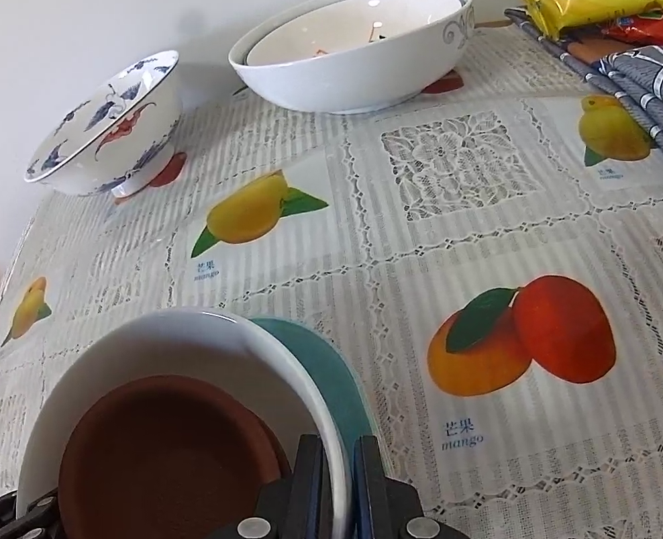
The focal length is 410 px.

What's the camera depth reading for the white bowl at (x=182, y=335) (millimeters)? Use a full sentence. In this image, the depth of the white bowl at (x=182, y=335) is roughly 133 millimetres.
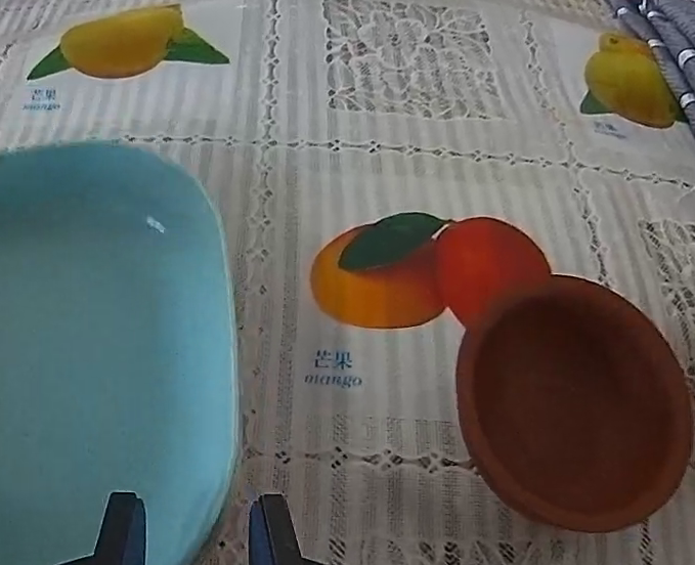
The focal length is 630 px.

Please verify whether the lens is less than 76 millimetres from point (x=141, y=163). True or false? False
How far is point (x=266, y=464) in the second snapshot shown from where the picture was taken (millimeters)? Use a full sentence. The camera is separated from point (x=266, y=464) in the second snapshot shown by 168 millimetres.
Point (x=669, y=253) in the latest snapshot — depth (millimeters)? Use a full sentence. From where the picture was taken, point (x=669, y=253) in the latest snapshot is about 230 millimetres away.
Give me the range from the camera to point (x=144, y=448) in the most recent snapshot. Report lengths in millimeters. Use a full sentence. By my estimate, point (x=144, y=448) in the most recent snapshot is 152 millimetres from the camera.
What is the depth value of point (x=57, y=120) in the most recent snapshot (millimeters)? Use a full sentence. Relative to the camera, point (x=57, y=120) in the most recent snapshot sits at a depth of 240 millimetres.
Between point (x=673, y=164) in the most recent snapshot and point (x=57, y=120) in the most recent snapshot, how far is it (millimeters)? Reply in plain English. Straight-line distance, point (x=57, y=120) in the most recent snapshot to point (x=673, y=164) in the most recent snapshot: 271 millimetres.
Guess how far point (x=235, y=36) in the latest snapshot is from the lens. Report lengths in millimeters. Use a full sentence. The estimated depth of point (x=235, y=36) in the latest snapshot from the camera is 273 millimetres.
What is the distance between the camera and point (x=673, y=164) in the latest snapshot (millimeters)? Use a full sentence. Looking through the camera, point (x=673, y=164) in the latest snapshot is about 258 millimetres away.
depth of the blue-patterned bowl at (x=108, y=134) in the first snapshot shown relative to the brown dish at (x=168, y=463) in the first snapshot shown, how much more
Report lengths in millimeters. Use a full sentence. Relative to the brown dish at (x=168, y=463) in the first snapshot shown, the blue-patterned bowl at (x=108, y=134) in the first snapshot shown is further back by 158 millimetres.
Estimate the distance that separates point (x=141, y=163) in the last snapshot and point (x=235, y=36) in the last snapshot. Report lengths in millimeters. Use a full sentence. The distance separating point (x=141, y=163) in the last snapshot and point (x=235, y=36) in the last snapshot is roughly 127 millimetres.
